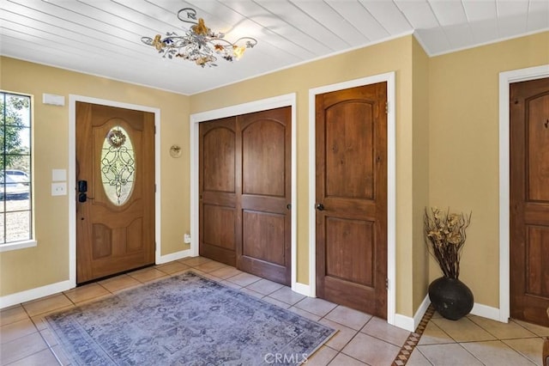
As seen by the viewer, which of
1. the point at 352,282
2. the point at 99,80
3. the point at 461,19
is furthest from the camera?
the point at 99,80

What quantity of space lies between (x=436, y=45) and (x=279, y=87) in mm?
1562

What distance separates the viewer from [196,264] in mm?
4109

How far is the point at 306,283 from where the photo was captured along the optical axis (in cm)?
310

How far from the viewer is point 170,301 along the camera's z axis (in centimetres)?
293

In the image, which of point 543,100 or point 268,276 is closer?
point 543,100

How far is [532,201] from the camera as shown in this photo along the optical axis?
2.45 m

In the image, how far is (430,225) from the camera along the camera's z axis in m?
2.82

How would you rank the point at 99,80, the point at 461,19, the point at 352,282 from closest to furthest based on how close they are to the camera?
the point at 461,19, the point at 352,282, the point at 99,80

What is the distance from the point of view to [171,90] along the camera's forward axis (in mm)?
4172

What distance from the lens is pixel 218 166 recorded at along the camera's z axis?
13.5ft

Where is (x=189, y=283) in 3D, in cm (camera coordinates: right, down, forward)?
(-101, 118, 342)

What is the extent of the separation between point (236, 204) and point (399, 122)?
7.44 ft

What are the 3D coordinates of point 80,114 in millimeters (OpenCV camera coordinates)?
(-2239, -786, 3326)

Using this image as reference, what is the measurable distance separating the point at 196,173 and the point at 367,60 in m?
2.89

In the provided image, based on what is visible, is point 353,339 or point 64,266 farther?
point 64,266

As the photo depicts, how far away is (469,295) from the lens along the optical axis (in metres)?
2.52

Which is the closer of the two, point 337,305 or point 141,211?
point 337,305

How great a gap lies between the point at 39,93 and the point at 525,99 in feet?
15.2

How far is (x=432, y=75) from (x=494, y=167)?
1.04 meters

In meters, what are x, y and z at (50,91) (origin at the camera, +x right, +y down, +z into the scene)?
(-2.41, -0.98, 3.11)

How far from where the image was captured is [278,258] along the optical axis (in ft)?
11.2

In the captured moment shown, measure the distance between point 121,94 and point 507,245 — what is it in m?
4.47
